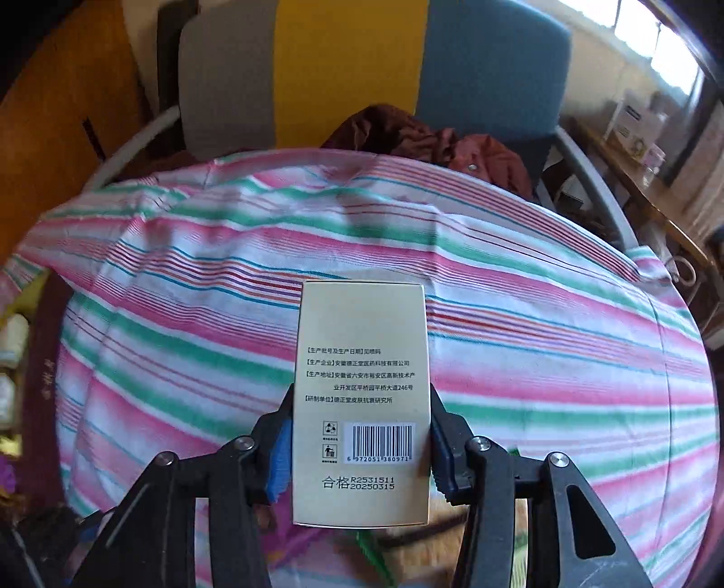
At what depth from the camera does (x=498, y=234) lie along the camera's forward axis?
0.23 metres

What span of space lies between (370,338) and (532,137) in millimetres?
739

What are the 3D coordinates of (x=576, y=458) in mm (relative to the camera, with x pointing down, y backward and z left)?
(111, -146, -168)

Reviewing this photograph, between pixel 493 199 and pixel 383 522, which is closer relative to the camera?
pixel 383 522

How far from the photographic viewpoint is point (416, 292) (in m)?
0.10

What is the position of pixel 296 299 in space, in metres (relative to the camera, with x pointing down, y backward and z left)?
(-0.013, -0.203, 0.047)

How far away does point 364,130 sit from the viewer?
1.219ft

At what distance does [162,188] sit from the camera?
0.28 meters

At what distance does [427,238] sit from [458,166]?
0.16 m

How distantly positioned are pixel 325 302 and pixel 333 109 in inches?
27.39

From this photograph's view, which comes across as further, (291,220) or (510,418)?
(291,220)

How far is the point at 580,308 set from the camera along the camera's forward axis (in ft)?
0.68

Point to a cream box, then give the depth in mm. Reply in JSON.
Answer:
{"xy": [360, 398], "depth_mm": 85}

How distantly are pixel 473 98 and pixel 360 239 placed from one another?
1.874ft

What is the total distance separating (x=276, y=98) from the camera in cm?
54.7

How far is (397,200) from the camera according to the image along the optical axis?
0.773ft

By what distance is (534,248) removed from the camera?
0.766ft

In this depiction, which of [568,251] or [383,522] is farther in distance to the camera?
[568,251]
